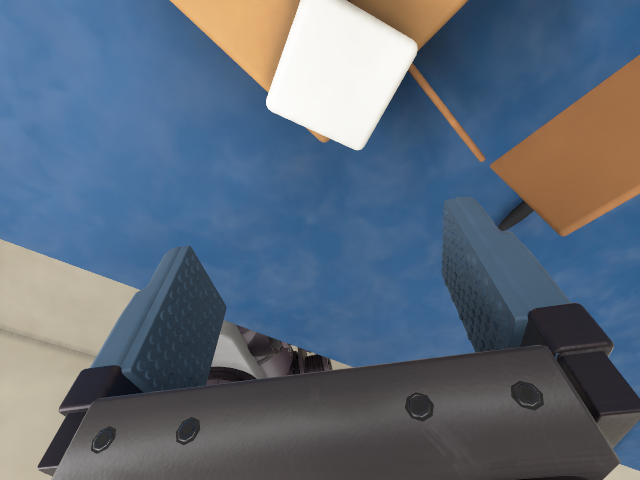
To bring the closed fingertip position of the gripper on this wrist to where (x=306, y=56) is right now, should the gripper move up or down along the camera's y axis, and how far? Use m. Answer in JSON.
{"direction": "up", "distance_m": 0.081}

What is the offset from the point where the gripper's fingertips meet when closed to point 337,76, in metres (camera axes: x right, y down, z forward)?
(0.007, -0.076, 0.003)

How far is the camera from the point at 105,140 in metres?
0.246

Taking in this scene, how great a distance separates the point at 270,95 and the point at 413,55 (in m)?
0.061

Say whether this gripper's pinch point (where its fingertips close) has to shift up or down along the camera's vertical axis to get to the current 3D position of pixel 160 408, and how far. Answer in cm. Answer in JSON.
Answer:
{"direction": "down", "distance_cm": 2.6}

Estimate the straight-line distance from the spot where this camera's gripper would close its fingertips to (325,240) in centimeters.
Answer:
17.5

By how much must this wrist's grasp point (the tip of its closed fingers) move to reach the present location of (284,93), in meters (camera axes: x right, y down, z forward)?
(-0.016, -0.070, 0.007)

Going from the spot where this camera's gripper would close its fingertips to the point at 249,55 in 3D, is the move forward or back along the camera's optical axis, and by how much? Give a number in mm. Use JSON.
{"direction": "forward", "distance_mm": 20}

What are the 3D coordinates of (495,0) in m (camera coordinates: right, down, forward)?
(0.106, -0.144, 0.196)

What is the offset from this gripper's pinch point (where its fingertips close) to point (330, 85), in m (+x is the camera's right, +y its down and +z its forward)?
(0.004, -0.073, 0.005)

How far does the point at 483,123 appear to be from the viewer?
241 millimetres

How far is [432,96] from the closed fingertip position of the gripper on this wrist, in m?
0.103

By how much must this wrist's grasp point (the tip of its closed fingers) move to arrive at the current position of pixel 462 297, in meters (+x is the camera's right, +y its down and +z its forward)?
(0.048, 0.012, -0.020)

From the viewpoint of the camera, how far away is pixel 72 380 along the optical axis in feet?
5.336

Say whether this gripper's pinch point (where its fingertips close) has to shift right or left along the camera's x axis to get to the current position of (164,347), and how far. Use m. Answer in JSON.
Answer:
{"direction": "left", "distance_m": 0.048}

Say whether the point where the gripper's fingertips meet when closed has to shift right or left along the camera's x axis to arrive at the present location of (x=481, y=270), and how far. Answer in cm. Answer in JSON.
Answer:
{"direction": "right", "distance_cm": 4.4}

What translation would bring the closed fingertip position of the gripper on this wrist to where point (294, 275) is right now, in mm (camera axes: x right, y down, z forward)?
(-27, 28, 202)

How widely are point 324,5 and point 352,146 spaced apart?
0.056 metres

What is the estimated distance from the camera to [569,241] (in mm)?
309

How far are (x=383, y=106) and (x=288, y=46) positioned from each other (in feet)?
0.152
